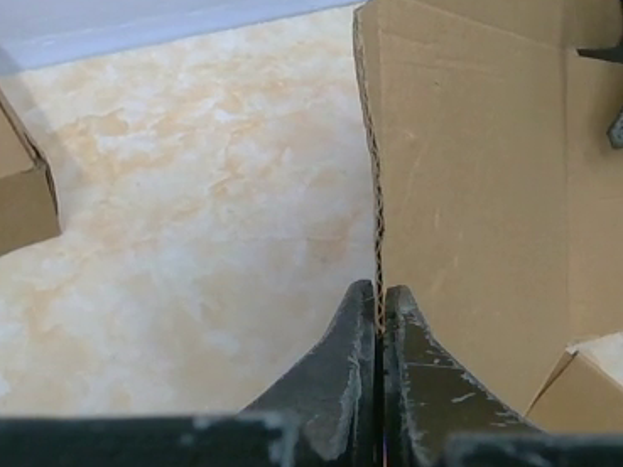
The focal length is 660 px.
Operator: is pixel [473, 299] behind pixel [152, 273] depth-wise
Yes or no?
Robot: No.
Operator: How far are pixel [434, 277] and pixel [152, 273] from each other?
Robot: 293 mm.
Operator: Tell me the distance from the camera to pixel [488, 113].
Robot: 224 mm.
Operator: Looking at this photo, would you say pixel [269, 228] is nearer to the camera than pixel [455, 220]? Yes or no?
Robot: No.
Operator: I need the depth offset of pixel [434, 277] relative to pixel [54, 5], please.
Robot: -365 mm.
